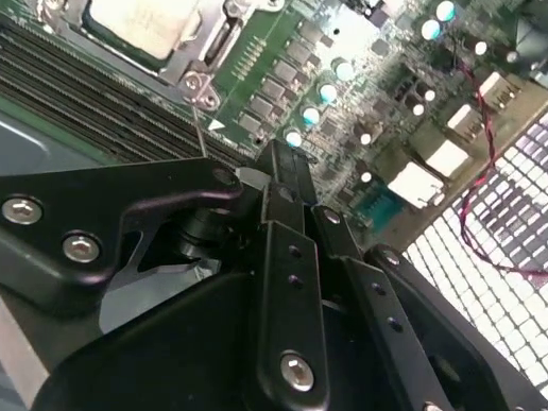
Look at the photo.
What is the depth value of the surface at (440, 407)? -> Roughly 7.0 centimetres.
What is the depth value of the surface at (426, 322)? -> Roughly 10.5 centimetres.
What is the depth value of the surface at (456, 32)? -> Roughly 19.7 centimetres.
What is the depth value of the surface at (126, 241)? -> Roughly 9.1 centimetres.
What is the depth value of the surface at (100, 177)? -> Roughly 8.6 centimetres.
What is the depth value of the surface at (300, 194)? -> Roughly 13.2 centimetres.
